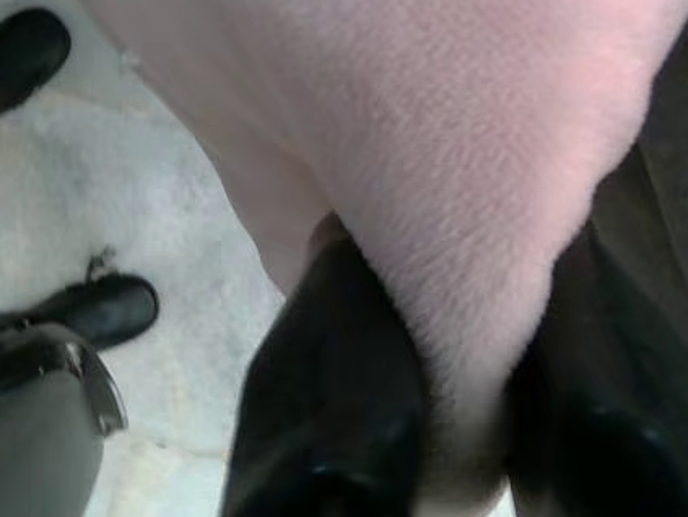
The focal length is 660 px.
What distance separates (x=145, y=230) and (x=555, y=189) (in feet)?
2.098

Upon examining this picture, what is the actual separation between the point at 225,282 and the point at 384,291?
62.3cm

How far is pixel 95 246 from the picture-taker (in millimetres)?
661

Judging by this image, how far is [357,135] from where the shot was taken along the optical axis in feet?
0.197

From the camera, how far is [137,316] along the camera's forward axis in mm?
648

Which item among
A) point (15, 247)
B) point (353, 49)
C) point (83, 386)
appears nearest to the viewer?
point (353, 49)

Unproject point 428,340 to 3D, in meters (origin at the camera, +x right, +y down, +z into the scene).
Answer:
(0.008, 0.007, 0.061)

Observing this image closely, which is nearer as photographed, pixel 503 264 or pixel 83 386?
pixel 503 264

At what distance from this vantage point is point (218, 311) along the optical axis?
0.675 metres

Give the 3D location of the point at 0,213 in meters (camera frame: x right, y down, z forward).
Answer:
(-0.350, -0.046, 0.655)

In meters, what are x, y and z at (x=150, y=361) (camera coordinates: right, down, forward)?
(-0.198, 0.104, 0.674)

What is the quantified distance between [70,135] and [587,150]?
2.184 feet

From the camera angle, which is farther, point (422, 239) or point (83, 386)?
point (83, 386)

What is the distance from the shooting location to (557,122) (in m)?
0.059

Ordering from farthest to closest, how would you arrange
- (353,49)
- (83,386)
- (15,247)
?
(15,247) → (83,386) → (353,49)

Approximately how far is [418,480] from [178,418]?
667 millimetres

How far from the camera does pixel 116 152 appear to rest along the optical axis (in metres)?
0.647

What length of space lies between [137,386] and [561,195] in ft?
2.206

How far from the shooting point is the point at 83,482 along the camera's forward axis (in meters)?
0.270

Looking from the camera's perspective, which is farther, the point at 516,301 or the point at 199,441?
the point at 199,441

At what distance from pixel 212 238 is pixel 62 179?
16.2 cm

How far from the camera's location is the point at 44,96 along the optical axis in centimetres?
64.2

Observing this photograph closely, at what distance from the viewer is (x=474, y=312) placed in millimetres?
60
